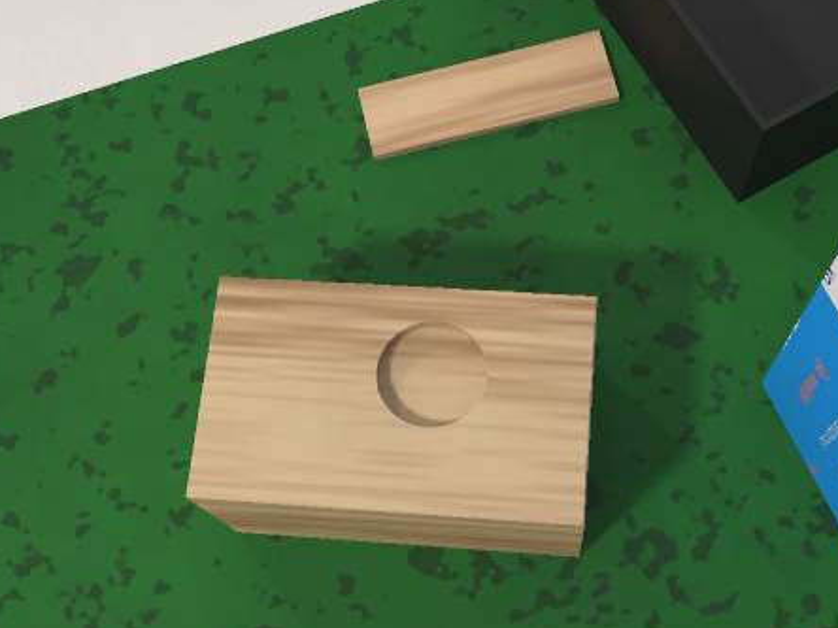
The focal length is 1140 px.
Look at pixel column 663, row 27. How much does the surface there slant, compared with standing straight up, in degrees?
0°
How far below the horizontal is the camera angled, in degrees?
68°
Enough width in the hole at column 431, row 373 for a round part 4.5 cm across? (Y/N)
N
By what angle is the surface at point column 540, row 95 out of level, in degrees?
0°
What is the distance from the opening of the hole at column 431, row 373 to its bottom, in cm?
0.5 cm
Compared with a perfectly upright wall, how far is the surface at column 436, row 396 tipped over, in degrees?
90°
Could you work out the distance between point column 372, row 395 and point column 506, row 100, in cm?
14.2 cm
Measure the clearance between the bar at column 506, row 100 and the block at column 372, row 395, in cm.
7.0 cm
